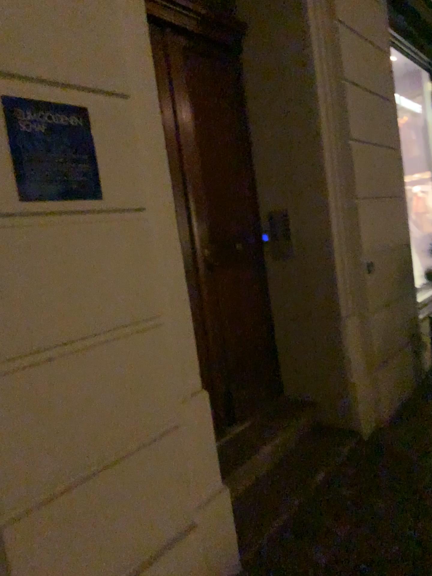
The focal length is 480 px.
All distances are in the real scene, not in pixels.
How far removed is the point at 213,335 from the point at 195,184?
0.91m

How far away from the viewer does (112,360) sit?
1.52 m

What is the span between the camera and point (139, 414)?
1.60 metres

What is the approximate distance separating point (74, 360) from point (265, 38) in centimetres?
255

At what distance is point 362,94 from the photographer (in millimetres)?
3469

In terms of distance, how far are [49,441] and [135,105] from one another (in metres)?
1.12

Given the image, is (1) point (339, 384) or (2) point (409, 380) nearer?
(1) point (339, 384)

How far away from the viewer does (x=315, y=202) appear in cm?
308

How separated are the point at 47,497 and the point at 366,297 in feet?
8.46

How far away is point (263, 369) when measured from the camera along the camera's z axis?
334cm

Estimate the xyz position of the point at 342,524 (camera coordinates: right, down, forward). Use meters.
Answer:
(0.57, 1.08, 2.15)

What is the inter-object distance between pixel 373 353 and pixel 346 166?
1299 mm

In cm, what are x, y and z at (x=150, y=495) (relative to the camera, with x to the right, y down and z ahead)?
(-22, 72, 162)

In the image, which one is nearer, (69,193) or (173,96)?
(69,193)

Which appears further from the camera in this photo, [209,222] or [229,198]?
[229,198]

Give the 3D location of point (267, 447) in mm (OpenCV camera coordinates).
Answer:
(299, 941, 2732)

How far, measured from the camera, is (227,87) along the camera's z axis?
127 inches

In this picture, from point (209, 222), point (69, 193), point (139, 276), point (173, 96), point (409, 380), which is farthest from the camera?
point (409, 380)

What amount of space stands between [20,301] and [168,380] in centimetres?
66

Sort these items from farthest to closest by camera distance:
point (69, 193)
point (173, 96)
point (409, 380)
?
1. point (409, 380)
2. point (173, 96)
3. point (69, 193)

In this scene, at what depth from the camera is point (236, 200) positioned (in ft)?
10.6

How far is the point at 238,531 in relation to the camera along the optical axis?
214 cm

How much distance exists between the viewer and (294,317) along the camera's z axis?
3.25m
